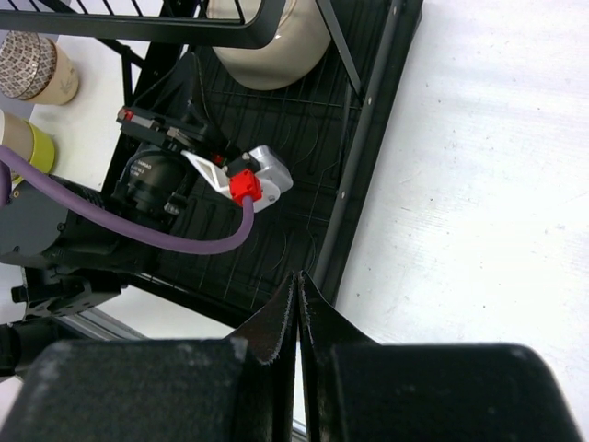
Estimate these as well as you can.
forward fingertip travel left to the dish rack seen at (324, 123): 28.1 centimeters
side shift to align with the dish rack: 2.7 centimeters right
